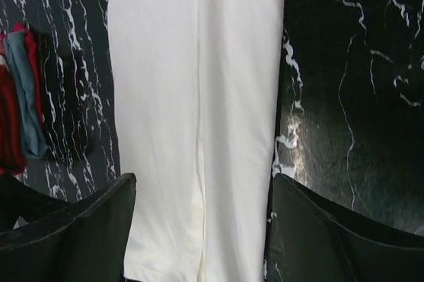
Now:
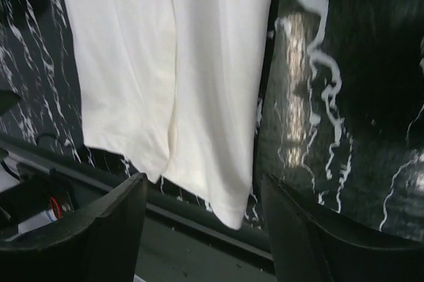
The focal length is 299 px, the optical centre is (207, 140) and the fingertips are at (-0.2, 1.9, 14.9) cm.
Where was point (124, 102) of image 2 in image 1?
[160, 246]
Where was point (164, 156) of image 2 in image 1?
out of view
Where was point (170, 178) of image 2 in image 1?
out of view
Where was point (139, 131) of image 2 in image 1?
[173, 271]
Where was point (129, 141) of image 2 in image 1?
[164, 277]
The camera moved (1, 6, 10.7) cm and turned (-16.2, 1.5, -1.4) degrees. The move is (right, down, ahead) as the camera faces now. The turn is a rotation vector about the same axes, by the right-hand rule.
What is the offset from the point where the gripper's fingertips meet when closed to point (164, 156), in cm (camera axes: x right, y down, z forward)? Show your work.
In image 1: out of view, so can't triangulate
Depth ≈ 26.5 cm
Right of the camera = (x - centre x) × depth / focal length = (164 - 207) × 26.5 / 299 = -3.8 cm
Down from the camera = (y - centre y) × depth / focal length = (156 - 140) × 26.5 / 299 = 1.4 cm
From the fingertips = (right, down, depth) - fingertips = (-3.8, 1.4, 26.5) - (-0.2, 1.9, 14.9) = (-3.6, -0.5, 11.6) cm
Between the fingers? no
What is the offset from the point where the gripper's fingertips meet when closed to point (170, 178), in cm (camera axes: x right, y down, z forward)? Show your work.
In image 1: out of view, so can't triangulate
Depth ≈ 27.3 cm
Right of the camera = (x - centre x) × depth / focal length = (170 - 207) × 27.3 / 299 = -3.4 cm
Down from the camera = (y - centre y) × depth / focal length = (178 - 140) × 27.3 / 299 = 3.5 cm
From the fingertips = (right, down, depth) - fingertips = (-3.4, 3.5, 27.3) - (-0.2, 1.9, 14.9) = (-3.2, 1.6, 12.4) cm
Between the fingers? no
